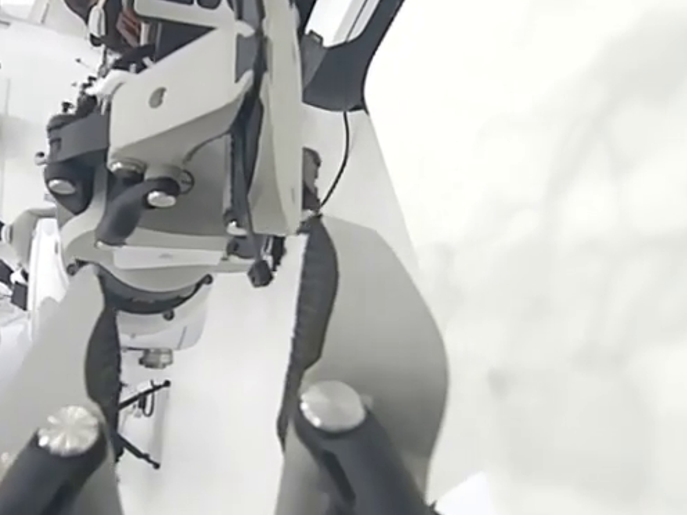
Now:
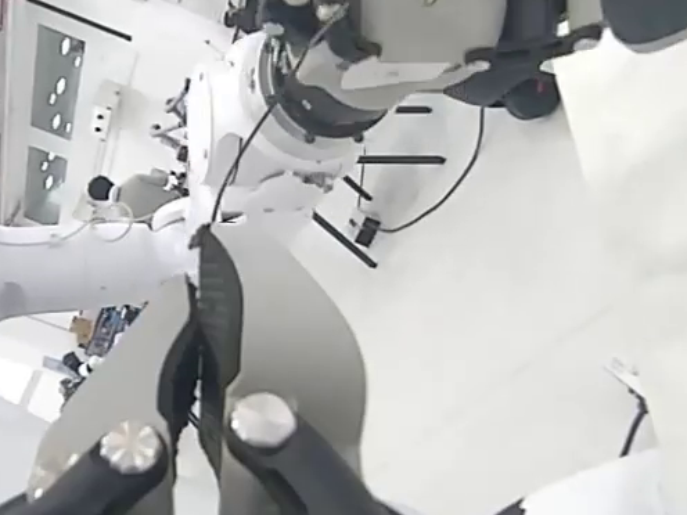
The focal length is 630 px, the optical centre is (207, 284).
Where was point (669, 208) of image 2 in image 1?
[485, 310]
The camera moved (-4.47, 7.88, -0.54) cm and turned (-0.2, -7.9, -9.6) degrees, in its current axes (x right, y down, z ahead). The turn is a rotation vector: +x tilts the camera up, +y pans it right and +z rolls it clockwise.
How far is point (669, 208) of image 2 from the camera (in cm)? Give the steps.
Same point in image 1: (485, 310)
Lens distortion: small
With the camera's turn undone = (485, 310) rotated by (0.2, 7.9, 9.6) degrees = (587, 367)
Shift in y = 367 - 208 = 159 px
Pixels from centre = 367 - 284 = 83 px
Depth = (focal length × move down - pixels from centre × move ahead) / shift = (630 × 7.88 - 83 × (-0.54)) / 159 = (4964.4 - (-44.82)) / 159 = 5009.22 / 159 = 31.5 cm
